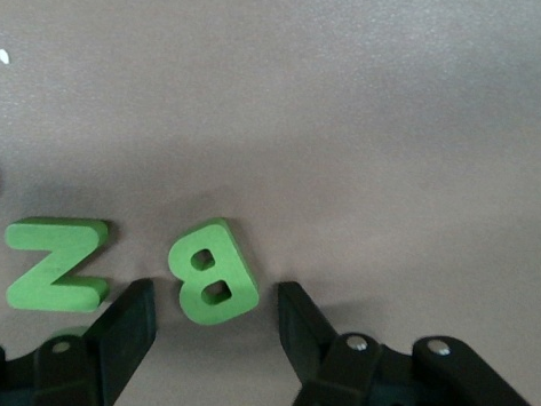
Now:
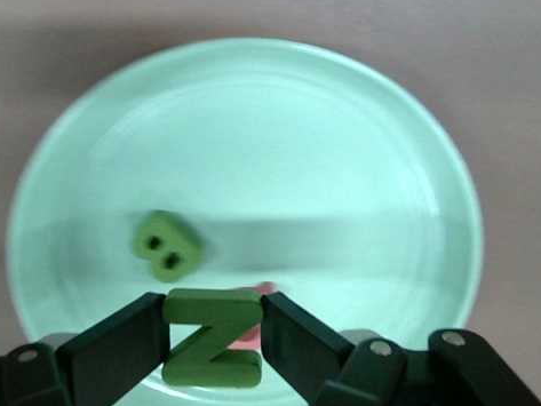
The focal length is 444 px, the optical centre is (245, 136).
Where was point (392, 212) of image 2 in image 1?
out of view
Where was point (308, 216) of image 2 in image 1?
out of view
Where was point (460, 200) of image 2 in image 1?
out of view
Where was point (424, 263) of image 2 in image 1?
out of view
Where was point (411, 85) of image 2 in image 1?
out of view
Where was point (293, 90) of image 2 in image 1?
out of view
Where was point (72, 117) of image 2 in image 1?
out of view
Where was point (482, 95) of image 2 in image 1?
out of view
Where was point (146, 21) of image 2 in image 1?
out of view
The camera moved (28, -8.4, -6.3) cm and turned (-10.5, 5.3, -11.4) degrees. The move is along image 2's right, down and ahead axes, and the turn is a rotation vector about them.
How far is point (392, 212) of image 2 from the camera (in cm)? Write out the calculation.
Match in image 1: out of view, so can't triangulate
Depth ≈ 19.7 cm
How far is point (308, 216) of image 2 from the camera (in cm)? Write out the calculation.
Match in image 1: out of view, so can't triangulate
Depth ≈ 20.0 cm
